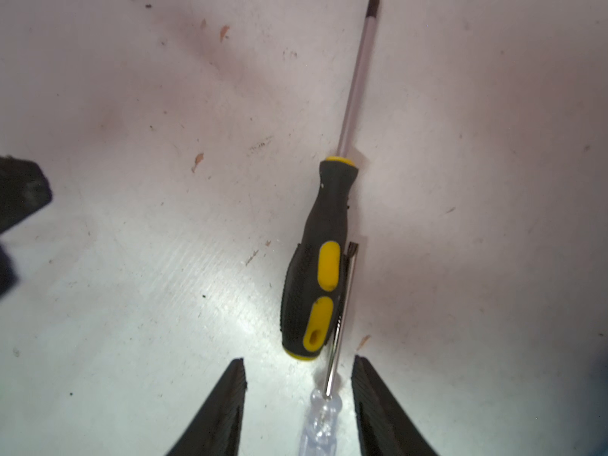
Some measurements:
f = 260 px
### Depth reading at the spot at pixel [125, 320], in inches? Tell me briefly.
Maybe 5.7 inches.

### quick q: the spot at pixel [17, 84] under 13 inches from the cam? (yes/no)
Yes

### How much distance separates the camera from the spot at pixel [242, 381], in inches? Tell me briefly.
Somewhere near 3.4 inches.

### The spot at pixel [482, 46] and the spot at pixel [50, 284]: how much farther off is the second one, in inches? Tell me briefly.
Around 1.3 inches, I think.

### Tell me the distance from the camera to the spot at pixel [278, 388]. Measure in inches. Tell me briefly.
About 5.3 inches from the camera.

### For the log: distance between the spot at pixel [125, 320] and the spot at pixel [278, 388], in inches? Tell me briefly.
Straight line: 3.7 inches.

